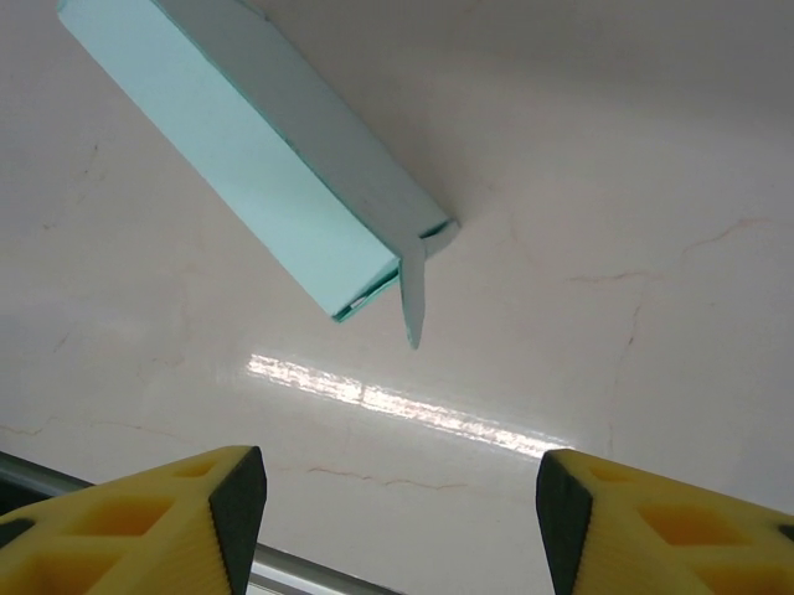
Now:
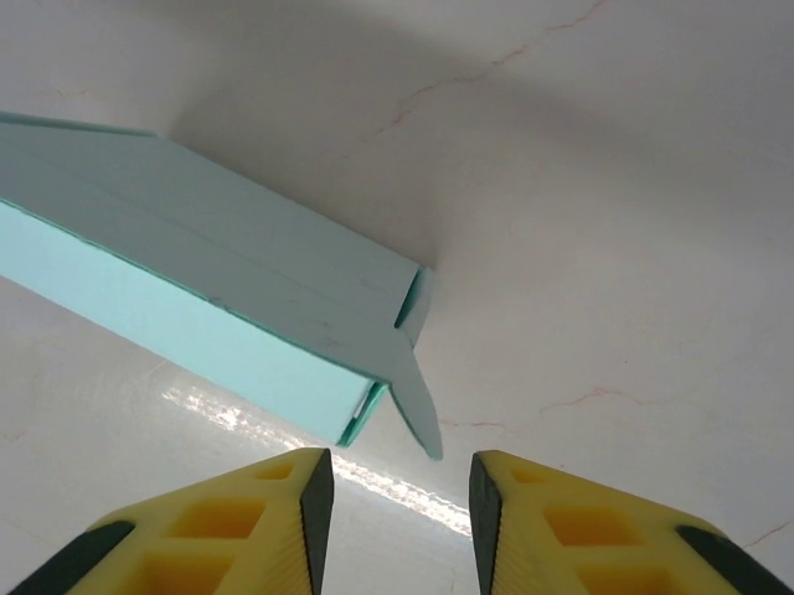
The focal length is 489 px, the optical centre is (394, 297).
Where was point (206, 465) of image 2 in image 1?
[354, 362]
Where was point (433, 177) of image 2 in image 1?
[543, 34]
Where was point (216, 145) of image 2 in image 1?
[320, 47]
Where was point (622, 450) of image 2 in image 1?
[774, 278]
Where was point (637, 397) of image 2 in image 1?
[786, 220]
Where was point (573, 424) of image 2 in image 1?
[719, 260]
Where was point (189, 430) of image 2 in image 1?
[333, 331]
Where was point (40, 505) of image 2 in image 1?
[206, 423]
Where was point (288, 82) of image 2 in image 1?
out of view
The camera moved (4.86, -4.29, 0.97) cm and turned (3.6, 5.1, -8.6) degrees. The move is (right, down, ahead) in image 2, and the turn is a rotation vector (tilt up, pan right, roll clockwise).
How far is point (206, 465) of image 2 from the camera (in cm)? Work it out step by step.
Match in image 1: (354, 362)
Lens distortion: small
With the camera's turn undone = (354, 362) rotated by (-3.6, -5.1, 8.6) degrees = (297, 384)
Parallax in x = 297 - 206 = 91 px
Pixels from centre = 297 - 394 = -97 px
Depth = (focal length × move right - pixels from centre × move ahead) / parallax = (489 × 4.86 - (-97) × 0.97) / 91 = (2376.54 - (-94.09)) / 91 = 2470.63 / 91 = 27.1 cm
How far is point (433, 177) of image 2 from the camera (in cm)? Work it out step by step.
Match in image 1: (543, 34)
Lens distortion: small
With the camera's turn undone = (543, 34) rotated by (-3.6, -5.1, 8.6) degrees = (526, 99)
Parallax in x = 526 - 433 = 93 px
Pixels from centre = 526 - 394 = 132 px
Depth = (focal length × move right - pixels from centre × move ahead) / parallax = (489 × 4.86 - 132 × 0.97) / 93 = (2376.54 - 128.04) / 93 = 2248.5 / 93 = 24.2 cm
